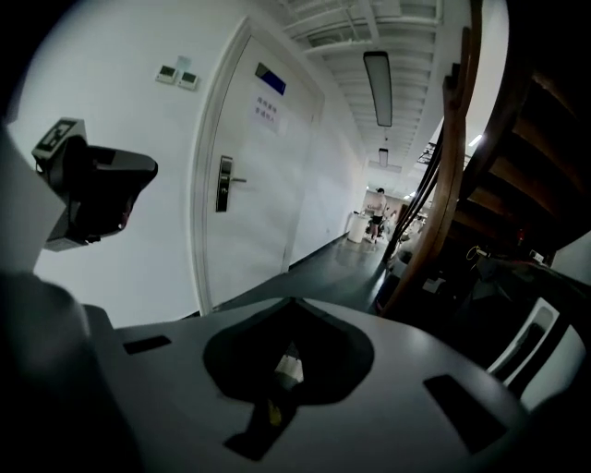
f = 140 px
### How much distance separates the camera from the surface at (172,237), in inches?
23.0 in

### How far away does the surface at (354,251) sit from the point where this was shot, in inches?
113.2 in

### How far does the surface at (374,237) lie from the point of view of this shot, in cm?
372.5 cm

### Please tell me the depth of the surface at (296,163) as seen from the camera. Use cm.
118.7 cm

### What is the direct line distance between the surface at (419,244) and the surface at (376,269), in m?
1.615 m

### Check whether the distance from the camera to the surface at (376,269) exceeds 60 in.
yes

